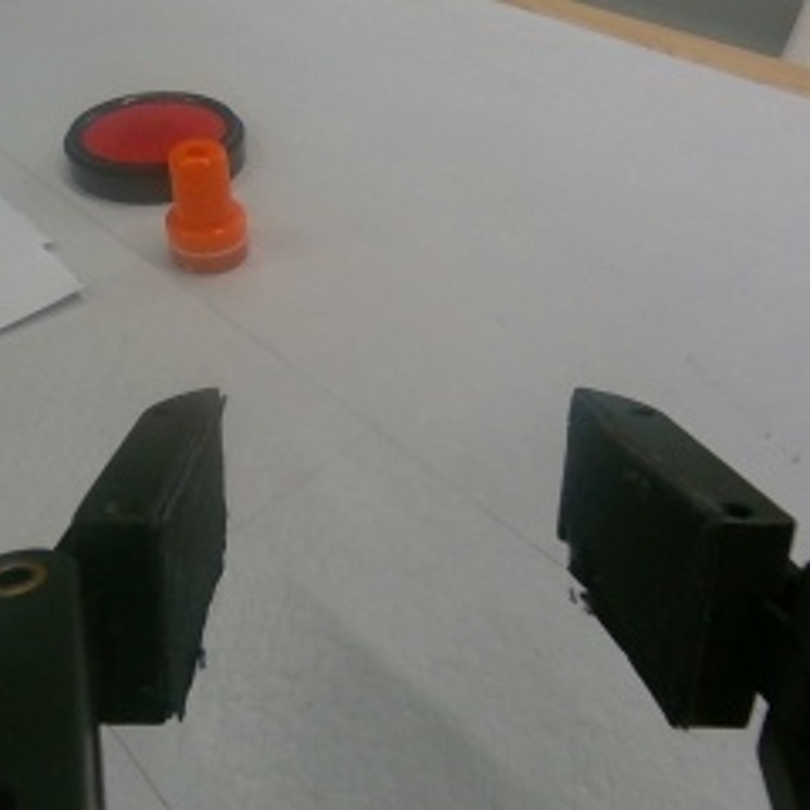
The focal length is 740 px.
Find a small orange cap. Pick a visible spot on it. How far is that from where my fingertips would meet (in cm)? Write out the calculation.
Where the fingertips would meet: at (387, 447), depth ~ 11.2 cm
Small orange cap: at (204, 217), depth ~ 22.8 cm
Ahead = object depth - fingertip depth = 22.8 - 11.2 = 11.6 cm
Right of the fingertips ~ -4.8 cm
Down from the fingertips ~ -6.4 cm
Straight-line distance = sqrt(ahead**2 + right**2 + down**2) = sqrt(11.6**2 + (-4.8)**2 + (-6.4)**2) = 14.1 cm
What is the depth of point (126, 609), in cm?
7.2
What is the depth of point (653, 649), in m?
0.080
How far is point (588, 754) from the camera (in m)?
0.136
